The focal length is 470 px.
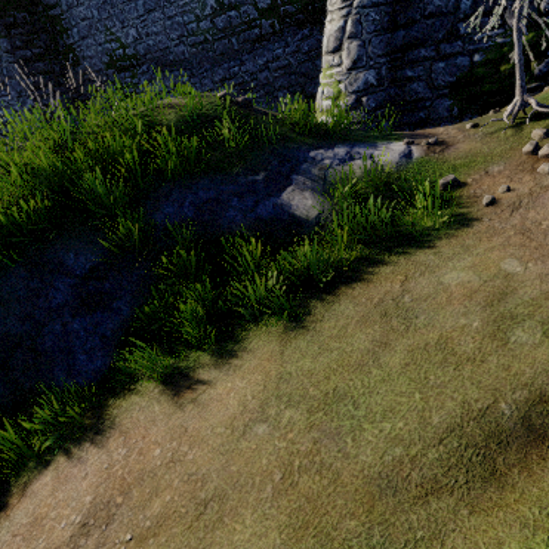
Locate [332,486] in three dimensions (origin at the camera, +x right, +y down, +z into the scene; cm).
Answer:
(57, 207, 433)

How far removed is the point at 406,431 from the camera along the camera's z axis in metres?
4.50

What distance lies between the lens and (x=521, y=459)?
3997mm

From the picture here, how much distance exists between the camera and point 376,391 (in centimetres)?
511

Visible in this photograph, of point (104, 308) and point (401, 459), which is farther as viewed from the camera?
point (104, 308)

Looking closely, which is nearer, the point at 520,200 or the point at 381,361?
the point at 381,361

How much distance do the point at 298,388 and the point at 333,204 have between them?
4093mm

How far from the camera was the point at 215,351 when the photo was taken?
6.92m

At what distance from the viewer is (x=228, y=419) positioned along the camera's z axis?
5.61 meters

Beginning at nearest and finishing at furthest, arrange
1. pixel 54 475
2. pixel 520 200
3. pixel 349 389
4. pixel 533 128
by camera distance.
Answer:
pixel 349 389
pixel 54 475
pixel 520 200
pixel 533 128

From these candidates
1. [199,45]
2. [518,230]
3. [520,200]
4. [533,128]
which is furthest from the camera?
[199,45]

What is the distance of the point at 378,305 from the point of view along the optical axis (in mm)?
6456

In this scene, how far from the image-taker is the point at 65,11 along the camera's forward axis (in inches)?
1010

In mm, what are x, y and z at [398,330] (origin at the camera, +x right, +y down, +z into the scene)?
(1575, 738, 5848)

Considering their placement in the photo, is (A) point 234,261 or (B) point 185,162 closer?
(A) point 234,261

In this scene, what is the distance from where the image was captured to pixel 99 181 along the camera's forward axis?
858cm

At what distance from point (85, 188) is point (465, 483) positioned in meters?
7.95

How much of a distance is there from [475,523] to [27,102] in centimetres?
2757

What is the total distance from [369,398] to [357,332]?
123 cm

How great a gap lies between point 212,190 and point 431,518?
6731 millimetres

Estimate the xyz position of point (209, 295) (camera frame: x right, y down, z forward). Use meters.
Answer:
(-1.00, 0.38, 7.48)

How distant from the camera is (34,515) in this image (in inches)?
218

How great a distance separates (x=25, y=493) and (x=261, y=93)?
60.2 feet
